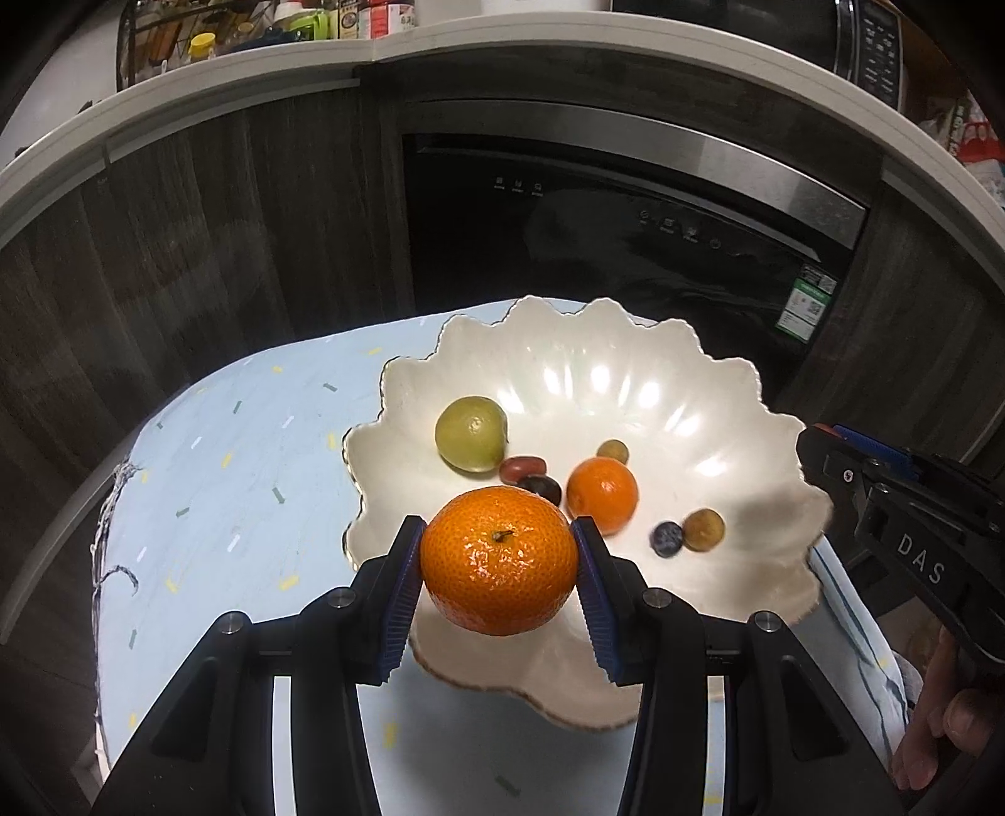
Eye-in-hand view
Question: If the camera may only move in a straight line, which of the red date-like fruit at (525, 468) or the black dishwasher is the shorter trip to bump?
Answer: the red date-like fruit

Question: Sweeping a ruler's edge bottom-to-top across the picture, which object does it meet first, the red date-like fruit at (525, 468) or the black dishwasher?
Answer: the red date-like fruit

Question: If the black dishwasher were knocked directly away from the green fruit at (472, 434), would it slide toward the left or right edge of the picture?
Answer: right

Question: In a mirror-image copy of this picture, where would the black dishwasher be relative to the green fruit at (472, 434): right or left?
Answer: left

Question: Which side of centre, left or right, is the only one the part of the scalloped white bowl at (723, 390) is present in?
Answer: right

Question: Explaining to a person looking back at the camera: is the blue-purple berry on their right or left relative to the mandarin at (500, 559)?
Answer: left

